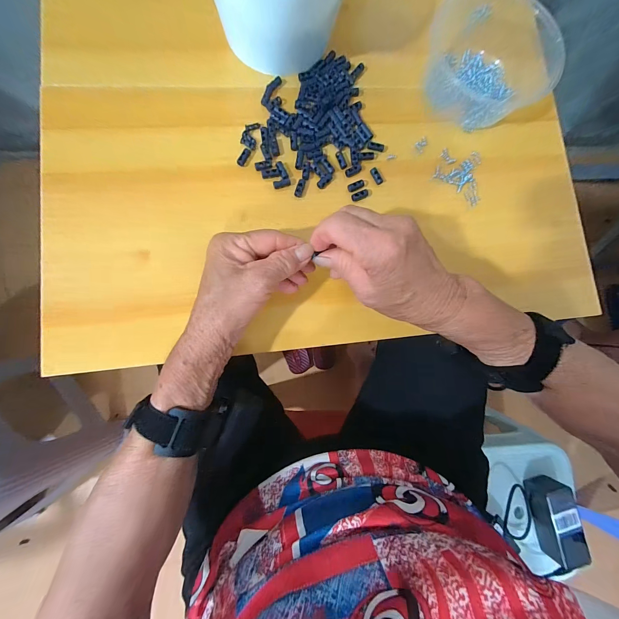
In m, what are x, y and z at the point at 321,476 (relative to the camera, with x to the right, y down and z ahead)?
(0.012, 0.170, 0.277)

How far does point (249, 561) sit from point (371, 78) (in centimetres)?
50.0

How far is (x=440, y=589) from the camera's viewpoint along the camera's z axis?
0.509 feet

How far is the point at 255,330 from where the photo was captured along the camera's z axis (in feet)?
0.967

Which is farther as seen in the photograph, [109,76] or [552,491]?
[552,491]

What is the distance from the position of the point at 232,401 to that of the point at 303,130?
1.096ft

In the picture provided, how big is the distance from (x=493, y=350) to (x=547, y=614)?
148 millimetres

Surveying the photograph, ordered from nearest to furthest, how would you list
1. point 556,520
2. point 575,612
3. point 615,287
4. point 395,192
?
point 575,612
point 395,192
point 556,520
point 615,287

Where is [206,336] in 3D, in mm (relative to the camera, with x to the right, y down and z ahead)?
(-77, 20, 205)

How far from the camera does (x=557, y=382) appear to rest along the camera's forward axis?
0.204 m

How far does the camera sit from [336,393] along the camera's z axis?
0.761m

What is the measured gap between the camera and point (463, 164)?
1.035ft

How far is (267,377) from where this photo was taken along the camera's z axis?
71.7 cm

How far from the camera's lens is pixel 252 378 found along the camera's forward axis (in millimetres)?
388

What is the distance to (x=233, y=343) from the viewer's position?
0.232 metres

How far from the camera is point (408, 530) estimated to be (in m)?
0.205

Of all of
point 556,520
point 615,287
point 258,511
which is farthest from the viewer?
point 615,287

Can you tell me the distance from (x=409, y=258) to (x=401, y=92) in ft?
0.858

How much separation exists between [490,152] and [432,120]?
0.260 feet

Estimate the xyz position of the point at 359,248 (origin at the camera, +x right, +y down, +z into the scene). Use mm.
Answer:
(35, -42, 191)

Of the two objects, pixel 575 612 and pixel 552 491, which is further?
pixel 552 491

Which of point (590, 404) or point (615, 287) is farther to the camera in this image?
point (615, 287)

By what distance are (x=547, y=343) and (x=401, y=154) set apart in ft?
0.791
